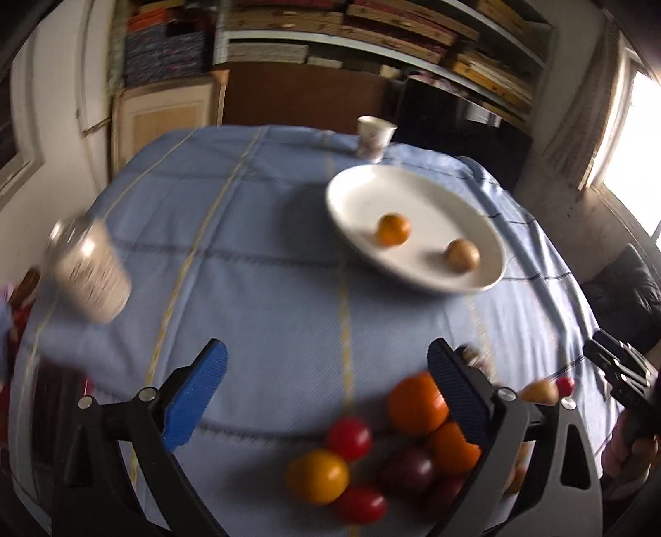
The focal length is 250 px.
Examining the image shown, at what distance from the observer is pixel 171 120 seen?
0.91 metres

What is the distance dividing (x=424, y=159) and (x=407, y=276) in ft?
1.55

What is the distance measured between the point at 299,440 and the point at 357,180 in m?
0.33

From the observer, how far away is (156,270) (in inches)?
8.57

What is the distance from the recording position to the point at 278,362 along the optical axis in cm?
18.8

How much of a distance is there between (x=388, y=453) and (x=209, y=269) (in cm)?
22.8

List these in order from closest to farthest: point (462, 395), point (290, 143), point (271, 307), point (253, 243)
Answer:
1. point (462, 395)
2. point (271, 307)
3. point (253, 243)
4. point (290, 143)

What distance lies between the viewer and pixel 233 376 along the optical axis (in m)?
0.17

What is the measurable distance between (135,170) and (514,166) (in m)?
1.85

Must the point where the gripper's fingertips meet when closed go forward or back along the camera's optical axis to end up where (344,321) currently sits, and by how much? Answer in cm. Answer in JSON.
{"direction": "forward", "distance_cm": 9.3}

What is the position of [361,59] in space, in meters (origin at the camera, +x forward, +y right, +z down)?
(0.978, 0.179, -1.115)

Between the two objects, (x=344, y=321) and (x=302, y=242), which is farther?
(x=302, y=242)

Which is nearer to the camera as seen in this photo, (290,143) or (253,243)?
(253,243)

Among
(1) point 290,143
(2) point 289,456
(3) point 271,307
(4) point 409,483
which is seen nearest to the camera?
(4) point 409,483

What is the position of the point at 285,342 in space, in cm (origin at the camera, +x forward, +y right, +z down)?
(20.0, -3.4, 5.7)

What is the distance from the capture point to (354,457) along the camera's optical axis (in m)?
0.13

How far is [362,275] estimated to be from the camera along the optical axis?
0.26 meters

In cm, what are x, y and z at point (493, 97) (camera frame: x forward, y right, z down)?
(100.6, 100.4, -105.2)

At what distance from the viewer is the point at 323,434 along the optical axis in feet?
0.51

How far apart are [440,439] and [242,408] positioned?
0.458 ft

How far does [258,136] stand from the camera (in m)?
0.48

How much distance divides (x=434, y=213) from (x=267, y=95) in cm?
109.2

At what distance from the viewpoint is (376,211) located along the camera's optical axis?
0.34m

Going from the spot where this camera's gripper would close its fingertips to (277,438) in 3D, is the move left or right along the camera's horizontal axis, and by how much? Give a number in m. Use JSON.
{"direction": "left", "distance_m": 0.035}

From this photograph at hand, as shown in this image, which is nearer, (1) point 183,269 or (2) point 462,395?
(2) point 462,395

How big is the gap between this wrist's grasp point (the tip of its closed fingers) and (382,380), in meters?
0.09

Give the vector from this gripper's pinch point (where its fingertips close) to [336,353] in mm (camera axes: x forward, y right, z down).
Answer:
(71, 8, 32)
